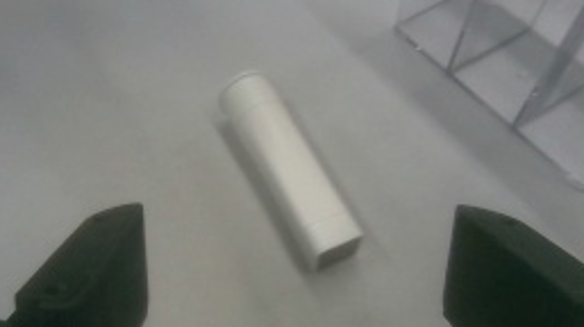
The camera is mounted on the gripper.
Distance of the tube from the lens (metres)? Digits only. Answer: 0.192
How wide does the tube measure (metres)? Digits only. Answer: 0.021
